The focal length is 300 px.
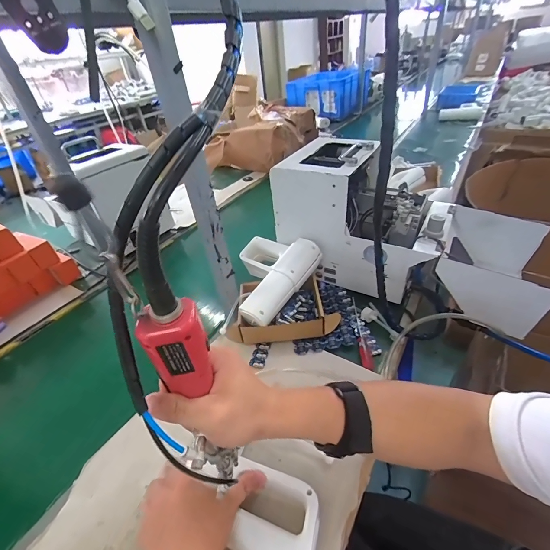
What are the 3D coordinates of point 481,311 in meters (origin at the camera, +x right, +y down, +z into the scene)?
(0.382, 0.068, 0.548)

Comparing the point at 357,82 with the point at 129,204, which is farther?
the point at 357,82

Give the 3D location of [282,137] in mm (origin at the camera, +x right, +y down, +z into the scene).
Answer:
(30, -587, 1259)

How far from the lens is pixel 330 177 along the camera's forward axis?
0.55m

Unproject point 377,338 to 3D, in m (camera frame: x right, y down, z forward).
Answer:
(0.202, 0.126, 0.583)

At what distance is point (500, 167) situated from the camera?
1.59 metres

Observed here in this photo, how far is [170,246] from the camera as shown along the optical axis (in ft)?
3.42

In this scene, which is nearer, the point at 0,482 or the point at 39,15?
the point at 39,15

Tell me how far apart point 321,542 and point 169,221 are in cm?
92.4

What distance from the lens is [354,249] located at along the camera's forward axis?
1.993 ft

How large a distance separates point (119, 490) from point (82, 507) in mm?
48

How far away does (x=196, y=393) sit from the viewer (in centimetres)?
24.5

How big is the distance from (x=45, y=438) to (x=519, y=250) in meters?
1.21

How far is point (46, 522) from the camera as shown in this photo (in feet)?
1.34

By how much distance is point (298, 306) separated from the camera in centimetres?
61.8

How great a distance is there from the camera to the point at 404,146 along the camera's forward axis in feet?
4.97

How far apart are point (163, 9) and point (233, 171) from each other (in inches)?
44.51

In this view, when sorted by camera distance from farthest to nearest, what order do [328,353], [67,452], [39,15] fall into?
[67,452]
[328,353]
[39,15]

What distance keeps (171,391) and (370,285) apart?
0.50m

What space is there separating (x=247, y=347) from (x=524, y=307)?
1.621ft

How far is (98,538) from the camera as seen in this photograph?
14.87 inches

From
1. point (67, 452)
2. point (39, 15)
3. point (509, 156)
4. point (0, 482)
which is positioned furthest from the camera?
point (509, 156)

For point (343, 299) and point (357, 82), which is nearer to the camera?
point (343, 299)
